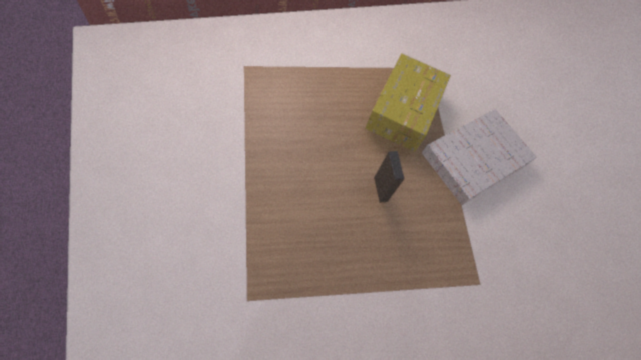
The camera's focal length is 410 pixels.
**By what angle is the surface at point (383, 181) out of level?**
90°.

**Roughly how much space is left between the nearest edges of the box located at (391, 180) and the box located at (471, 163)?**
89 mm.

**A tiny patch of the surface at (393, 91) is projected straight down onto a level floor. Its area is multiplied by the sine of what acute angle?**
90°.

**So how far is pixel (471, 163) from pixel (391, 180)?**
170 mm.

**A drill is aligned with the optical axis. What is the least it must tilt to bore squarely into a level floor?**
25°.

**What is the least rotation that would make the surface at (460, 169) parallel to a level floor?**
0°.

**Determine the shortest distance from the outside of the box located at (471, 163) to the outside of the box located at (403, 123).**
11 mm.

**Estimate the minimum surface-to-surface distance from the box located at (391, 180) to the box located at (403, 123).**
72 mm.

